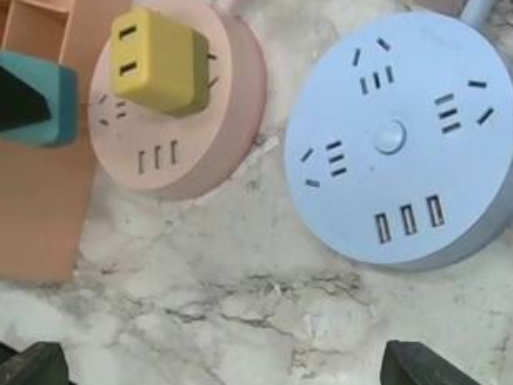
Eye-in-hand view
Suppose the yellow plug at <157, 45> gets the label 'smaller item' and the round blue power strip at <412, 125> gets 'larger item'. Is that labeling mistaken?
no
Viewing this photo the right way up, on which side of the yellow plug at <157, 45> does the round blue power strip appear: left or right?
right
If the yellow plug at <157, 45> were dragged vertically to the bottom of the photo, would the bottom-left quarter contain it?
yes
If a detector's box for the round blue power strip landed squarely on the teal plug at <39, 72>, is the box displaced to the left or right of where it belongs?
left
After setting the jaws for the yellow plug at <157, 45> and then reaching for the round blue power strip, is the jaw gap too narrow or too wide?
too narrow
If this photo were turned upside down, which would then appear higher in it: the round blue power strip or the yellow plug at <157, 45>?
the round blue power strip
